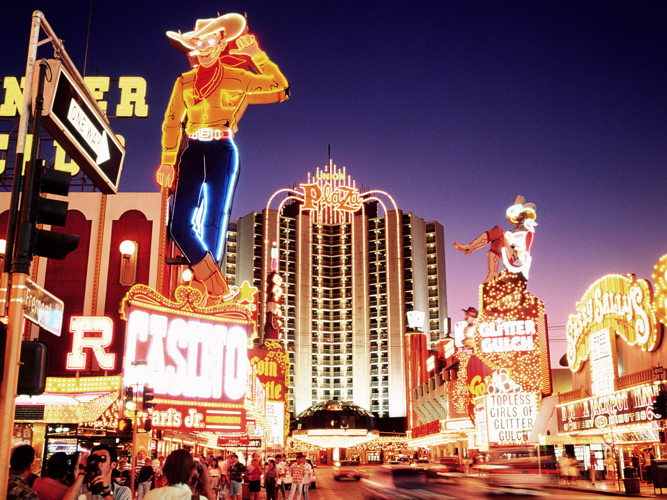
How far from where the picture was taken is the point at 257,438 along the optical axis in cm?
4039

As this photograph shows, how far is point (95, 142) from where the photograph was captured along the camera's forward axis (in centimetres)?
709

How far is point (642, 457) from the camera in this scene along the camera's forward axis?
3329cm

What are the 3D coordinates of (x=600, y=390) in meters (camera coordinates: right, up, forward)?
(13.82, -7.26, 34.32)

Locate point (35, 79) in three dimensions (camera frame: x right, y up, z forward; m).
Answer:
(-3.00, 1.71, 6.66)

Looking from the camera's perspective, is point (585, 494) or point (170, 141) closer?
point (585, 494)

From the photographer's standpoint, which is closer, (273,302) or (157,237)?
(157,237)

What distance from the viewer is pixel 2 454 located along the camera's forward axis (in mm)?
5453

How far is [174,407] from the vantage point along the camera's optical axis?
2575 cm

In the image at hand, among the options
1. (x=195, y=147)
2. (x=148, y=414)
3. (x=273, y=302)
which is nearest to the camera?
(x=148, y=414)

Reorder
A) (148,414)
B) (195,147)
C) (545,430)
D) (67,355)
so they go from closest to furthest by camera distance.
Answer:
(148,414) → (67,355) → (195,147) → (545,430)

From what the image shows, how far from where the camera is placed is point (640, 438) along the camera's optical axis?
2977cm

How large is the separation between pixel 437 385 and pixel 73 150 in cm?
7233

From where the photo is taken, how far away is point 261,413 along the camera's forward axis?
39.0 metres

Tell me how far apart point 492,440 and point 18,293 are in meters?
42.3

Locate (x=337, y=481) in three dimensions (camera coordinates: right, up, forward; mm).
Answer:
(242, -14440, 41344)

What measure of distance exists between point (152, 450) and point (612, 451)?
23248mm

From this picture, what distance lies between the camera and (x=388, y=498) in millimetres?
16582

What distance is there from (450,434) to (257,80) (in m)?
42.5

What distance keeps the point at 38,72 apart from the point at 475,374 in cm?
4889

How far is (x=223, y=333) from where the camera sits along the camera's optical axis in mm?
28565

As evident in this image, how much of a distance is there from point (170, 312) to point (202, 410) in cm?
419

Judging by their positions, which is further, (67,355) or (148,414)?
(67,355)
